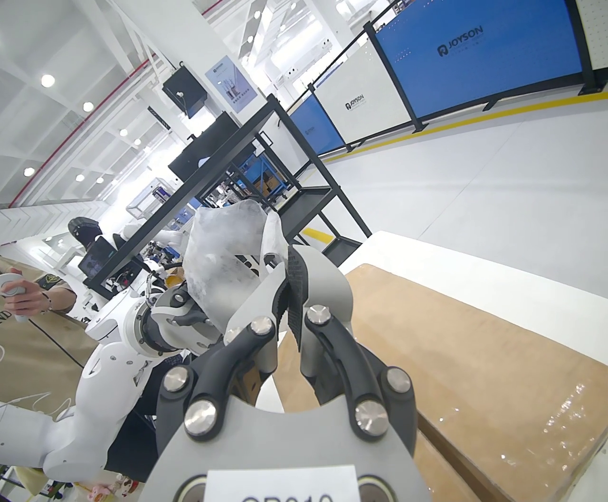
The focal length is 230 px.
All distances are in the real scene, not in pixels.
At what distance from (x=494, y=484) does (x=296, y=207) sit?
971 millimetres

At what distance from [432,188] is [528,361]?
5.771ft

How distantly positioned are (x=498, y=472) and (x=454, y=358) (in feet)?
0.30

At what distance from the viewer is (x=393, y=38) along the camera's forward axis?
74.98 inches

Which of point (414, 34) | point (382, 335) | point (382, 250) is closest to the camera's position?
point (382, 335)

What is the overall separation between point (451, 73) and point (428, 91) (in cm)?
26.3

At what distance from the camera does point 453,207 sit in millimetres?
1377

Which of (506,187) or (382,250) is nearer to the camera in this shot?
(382,250)

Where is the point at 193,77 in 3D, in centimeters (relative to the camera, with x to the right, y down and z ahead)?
(-152.5, -267.7, 332.2)

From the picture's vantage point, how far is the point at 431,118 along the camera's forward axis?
2276 millimetres

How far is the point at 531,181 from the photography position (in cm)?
113.5

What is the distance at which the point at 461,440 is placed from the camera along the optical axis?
0.17 meters

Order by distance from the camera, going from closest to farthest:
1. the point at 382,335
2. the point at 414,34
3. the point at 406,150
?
the point at 382,335, the point at 414,34, the point at 406,150

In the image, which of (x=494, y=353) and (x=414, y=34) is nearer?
(x=494, y=353)

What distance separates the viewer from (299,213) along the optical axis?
96.1 centimetres

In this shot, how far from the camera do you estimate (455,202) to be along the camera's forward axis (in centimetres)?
139.9

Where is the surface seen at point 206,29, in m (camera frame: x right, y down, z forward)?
(-1.296, -3.345, 3.169)

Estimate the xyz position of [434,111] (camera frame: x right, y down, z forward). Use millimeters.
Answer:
(1395, -1434, 2184)

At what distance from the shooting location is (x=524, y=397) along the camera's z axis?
166mm

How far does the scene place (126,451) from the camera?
60.1 cm

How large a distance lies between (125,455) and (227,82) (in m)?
4.20

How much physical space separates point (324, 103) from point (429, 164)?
2.01 metres

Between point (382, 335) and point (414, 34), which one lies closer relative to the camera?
point (382, 335)
